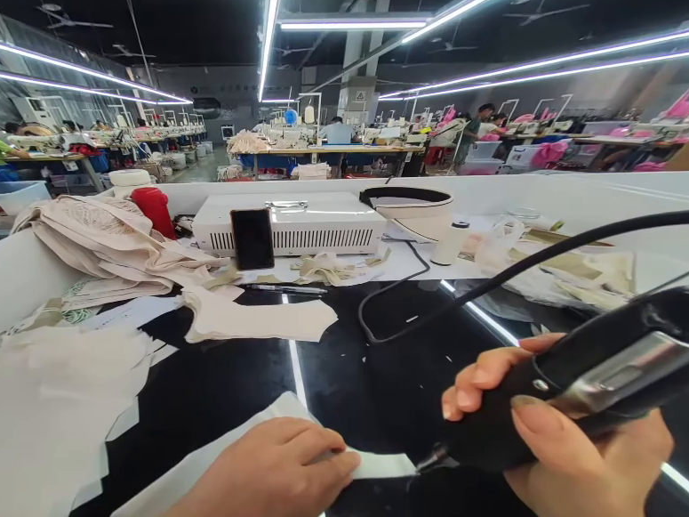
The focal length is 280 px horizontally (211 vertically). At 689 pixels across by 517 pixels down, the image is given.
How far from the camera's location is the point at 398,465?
0.24 meters

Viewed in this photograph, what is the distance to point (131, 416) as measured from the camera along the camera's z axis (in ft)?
0.70

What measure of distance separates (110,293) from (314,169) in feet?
8.59

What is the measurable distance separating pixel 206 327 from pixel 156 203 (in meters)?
0.42

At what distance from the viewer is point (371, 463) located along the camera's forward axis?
0.762 feet

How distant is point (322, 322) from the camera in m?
0.40

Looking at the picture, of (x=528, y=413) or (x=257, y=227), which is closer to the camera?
(x=528, y=413)

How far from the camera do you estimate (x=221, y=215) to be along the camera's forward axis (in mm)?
542

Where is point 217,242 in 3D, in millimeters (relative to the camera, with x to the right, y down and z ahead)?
(-259, -46, 525)

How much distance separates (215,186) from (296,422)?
74.9 centimetres

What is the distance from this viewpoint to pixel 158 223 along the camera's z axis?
547 mm

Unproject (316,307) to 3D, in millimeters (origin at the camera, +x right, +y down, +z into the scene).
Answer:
(-45, 101, 428)

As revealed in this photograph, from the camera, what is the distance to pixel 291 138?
2.90 meters

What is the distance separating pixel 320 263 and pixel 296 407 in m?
0.34

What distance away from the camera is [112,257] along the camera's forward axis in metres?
0.39

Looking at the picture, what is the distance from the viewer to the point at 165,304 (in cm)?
37.4

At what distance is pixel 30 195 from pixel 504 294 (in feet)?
8.70

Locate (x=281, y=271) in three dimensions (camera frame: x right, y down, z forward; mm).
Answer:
(-126, 32, 536)

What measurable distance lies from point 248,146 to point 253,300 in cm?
288.9
